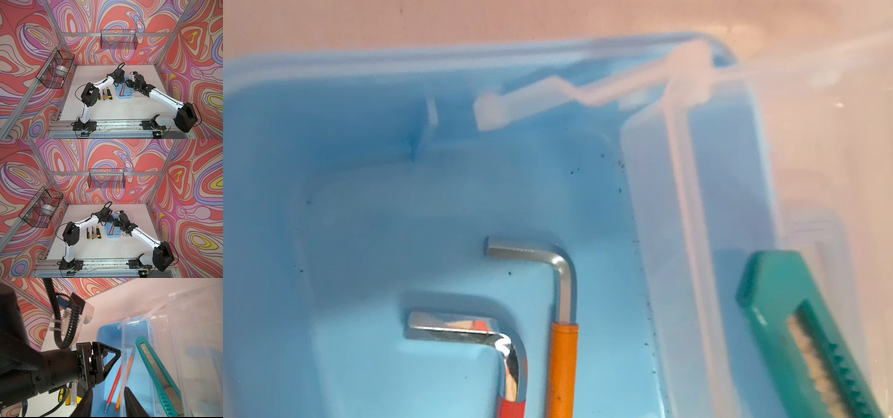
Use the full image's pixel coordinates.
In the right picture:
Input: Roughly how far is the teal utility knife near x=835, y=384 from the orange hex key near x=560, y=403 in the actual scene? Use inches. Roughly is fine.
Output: approx. 4 inches
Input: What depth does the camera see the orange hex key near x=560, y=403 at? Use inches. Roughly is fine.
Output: approx. 7 inches
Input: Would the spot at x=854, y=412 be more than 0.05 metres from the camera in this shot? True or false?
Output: true
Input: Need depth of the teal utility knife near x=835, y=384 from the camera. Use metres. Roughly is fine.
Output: approx. 0.12 metres
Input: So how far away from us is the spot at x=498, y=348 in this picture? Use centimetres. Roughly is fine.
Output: approx. 16 centimetres
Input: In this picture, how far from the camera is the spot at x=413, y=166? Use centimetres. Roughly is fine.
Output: approx. 15 centimetres
